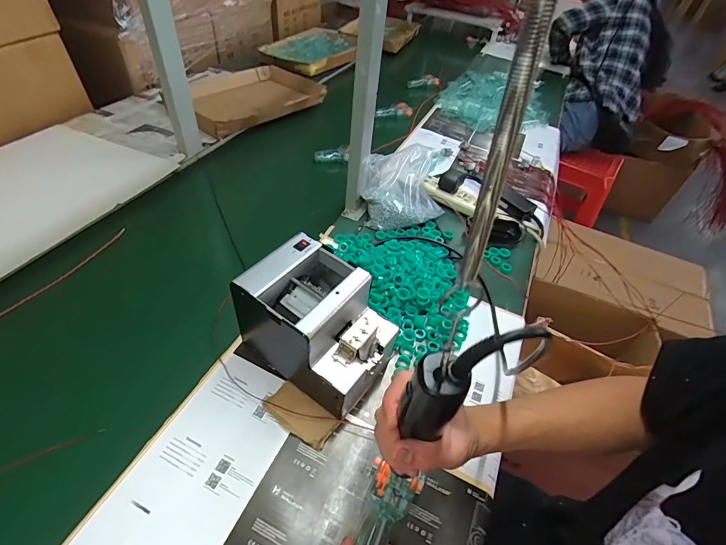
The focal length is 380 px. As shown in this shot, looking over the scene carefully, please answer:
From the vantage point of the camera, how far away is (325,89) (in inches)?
44.42

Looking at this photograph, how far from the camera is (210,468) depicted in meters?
0.45

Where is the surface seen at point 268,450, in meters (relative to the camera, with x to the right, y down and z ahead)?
(-0.117, 0.221, 0.470)

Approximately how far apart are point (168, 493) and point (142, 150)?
0.78m

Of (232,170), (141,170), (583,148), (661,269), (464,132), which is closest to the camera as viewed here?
(141,170)

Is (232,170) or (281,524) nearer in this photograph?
(281,524)

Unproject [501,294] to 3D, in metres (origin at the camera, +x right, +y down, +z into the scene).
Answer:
(0.253, 0.039, 0.692)

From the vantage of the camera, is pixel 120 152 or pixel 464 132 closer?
pixel 120 152

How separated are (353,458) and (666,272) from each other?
4.984ft

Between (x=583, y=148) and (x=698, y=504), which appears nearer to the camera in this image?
(x=698, y=504)

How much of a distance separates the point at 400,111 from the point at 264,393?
3.302 ft

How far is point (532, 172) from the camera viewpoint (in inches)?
40.41

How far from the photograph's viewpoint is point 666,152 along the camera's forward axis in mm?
1966

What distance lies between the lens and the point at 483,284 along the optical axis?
27.48 inches

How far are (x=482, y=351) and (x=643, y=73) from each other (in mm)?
2108

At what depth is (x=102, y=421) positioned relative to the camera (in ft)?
2.46

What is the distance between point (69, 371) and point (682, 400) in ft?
3.08

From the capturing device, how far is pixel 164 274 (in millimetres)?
777

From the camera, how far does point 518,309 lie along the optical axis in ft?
2.22

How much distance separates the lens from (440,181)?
88.8 cm

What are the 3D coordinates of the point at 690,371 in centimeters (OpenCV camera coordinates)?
(32.0, 9.7, 37.0)

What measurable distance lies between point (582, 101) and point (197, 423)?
1.80 m

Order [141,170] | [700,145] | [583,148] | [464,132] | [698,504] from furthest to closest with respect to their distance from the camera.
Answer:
[700,145]
[583,148]
[464,132]
[141,170]
[698,504]
